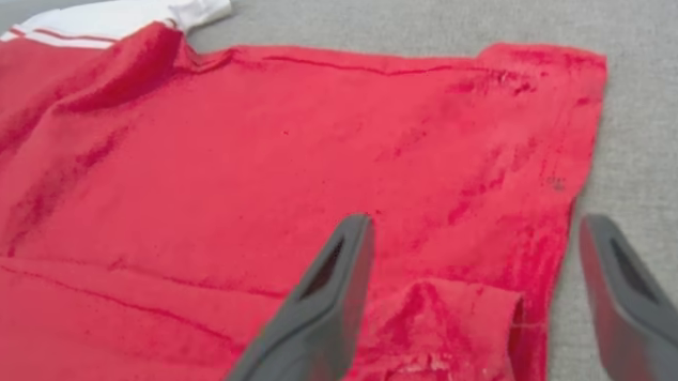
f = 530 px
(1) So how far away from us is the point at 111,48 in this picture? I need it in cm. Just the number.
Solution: 33.0
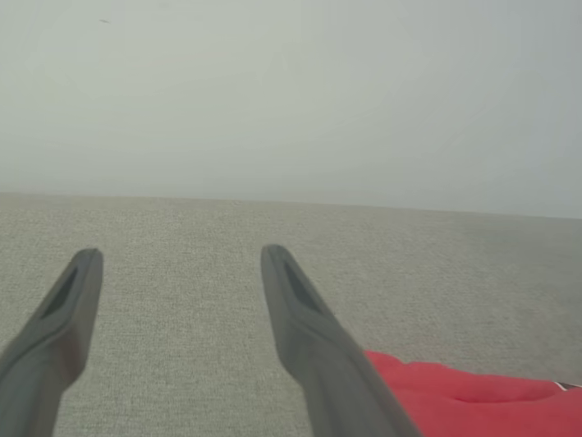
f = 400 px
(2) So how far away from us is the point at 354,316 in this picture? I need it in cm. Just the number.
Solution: 31.0
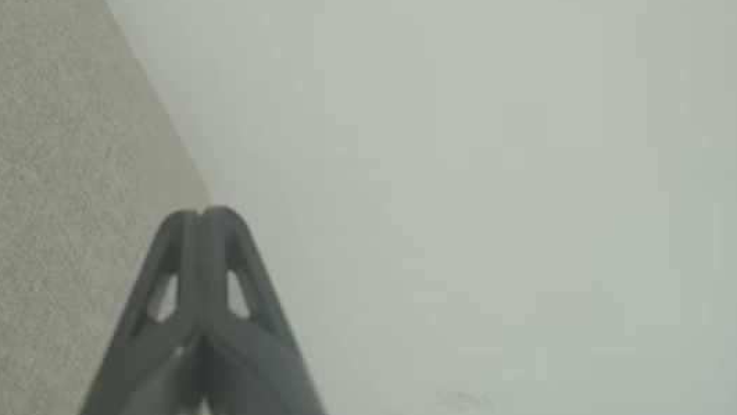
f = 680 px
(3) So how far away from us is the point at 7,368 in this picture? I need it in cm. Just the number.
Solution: 20.6
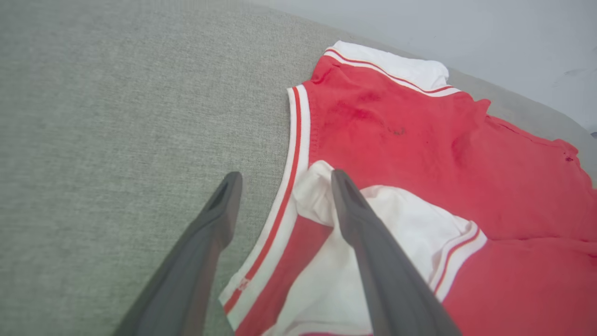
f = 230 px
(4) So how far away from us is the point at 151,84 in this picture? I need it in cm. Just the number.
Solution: 15.9
